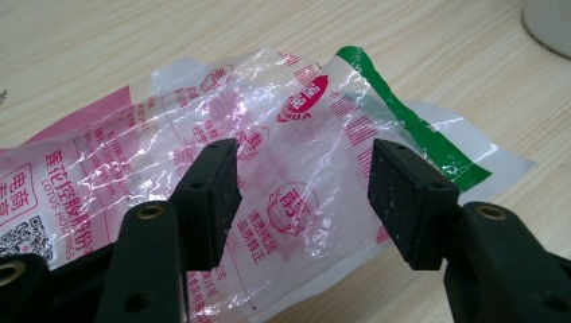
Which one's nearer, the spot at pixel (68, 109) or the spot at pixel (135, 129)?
It looks like the spot at pixel (135, 129) is nearer.
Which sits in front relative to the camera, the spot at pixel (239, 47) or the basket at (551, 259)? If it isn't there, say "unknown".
unknown
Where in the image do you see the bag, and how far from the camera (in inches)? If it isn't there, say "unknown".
(283, 167), 5 inches
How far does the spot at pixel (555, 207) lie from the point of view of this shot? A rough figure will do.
It's roughly 5 inches from the lens.
